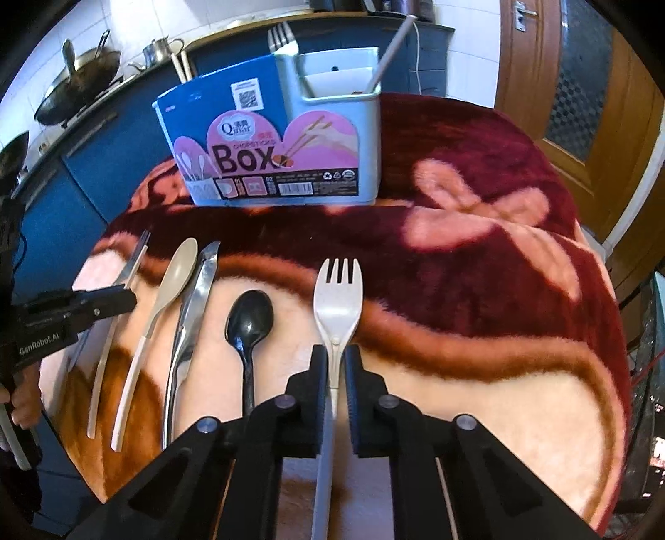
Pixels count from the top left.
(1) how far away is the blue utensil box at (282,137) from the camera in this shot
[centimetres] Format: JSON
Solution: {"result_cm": 14.8}
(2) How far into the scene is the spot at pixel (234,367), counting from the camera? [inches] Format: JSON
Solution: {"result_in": 5.0}
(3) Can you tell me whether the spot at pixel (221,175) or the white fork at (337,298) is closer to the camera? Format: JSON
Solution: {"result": "white fork at (337,298)"}
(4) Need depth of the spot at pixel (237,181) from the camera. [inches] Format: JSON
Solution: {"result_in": 7.2}
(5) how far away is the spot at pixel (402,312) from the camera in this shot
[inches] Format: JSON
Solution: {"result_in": 5.2}
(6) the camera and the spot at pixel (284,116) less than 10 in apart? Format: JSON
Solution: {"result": true}
